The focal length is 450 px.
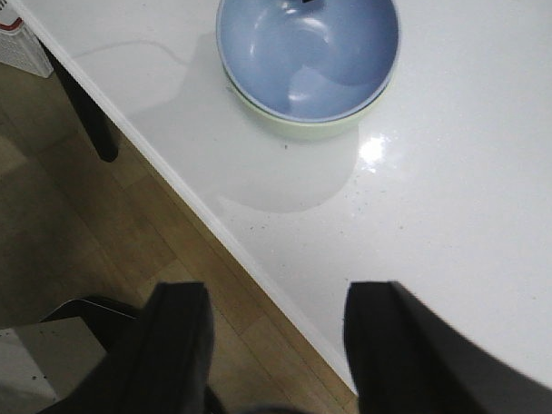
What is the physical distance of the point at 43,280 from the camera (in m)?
1.108

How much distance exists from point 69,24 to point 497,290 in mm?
435

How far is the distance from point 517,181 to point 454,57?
0.134 metres

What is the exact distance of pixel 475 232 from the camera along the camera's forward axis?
0.355m

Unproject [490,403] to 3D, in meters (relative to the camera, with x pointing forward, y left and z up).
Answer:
(0.069, -0.032, -0.029)

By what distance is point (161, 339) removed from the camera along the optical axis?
0.088m

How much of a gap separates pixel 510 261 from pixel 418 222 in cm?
7.2

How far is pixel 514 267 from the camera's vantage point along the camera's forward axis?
34.6cm

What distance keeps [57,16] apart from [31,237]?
88.4 centimetres

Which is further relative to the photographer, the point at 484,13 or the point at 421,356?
the point at 484,13

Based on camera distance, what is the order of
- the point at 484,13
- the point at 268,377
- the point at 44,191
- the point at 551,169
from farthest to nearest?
the point at 44,191 → the point at 268,377 → the point at 484,13 → the point at 551,169

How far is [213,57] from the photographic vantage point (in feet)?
1.350

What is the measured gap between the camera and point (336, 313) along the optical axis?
1.063 feet

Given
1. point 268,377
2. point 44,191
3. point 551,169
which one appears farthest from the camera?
point 44,191

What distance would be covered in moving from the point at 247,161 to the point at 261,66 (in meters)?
0.083

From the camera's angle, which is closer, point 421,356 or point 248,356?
point 421,356

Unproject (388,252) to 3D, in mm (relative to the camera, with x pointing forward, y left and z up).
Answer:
(345, -86, -35)

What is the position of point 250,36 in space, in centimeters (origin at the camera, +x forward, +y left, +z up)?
(36.7, 2.1, 14.1)

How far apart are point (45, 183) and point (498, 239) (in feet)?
3.860

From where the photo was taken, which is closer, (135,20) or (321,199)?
(321,199)

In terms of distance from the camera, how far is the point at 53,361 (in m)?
0.690

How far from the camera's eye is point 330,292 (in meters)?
0.330

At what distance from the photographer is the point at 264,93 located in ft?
1.213
